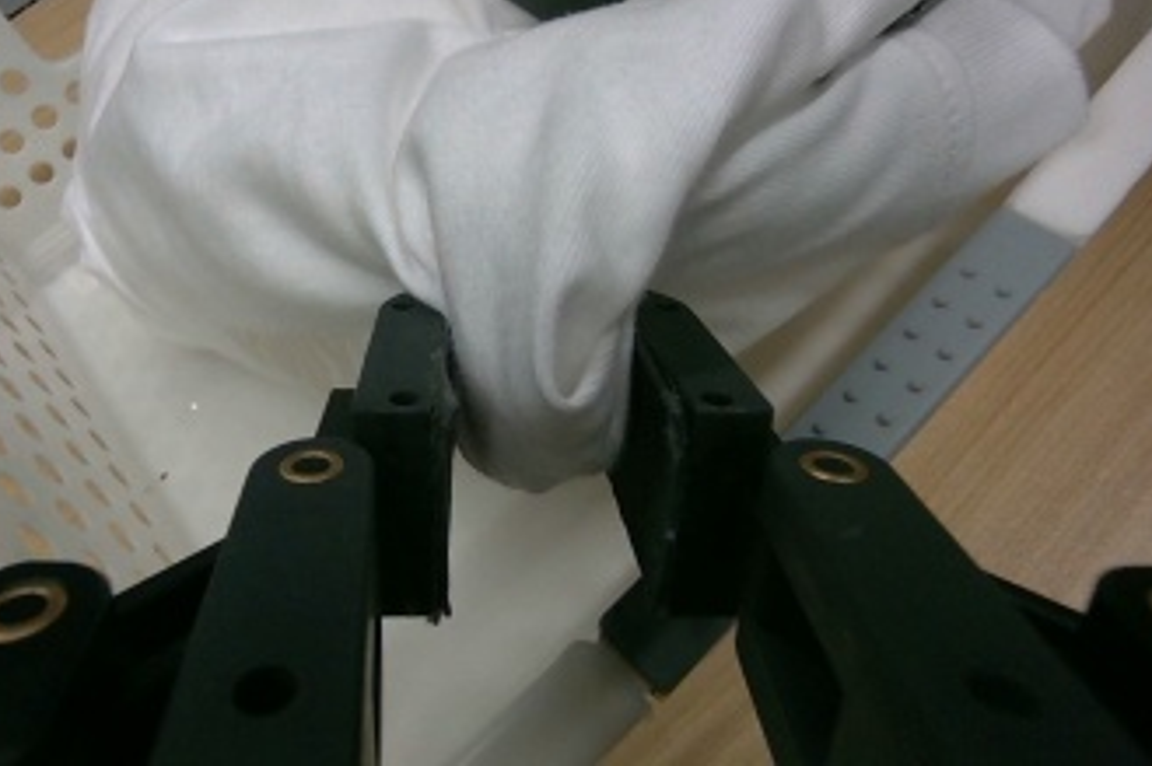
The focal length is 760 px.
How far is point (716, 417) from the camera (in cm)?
7.5
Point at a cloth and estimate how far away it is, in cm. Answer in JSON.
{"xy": [358, 138], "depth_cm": 9.4}
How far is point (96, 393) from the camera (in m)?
0.241
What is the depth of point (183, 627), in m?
0.067
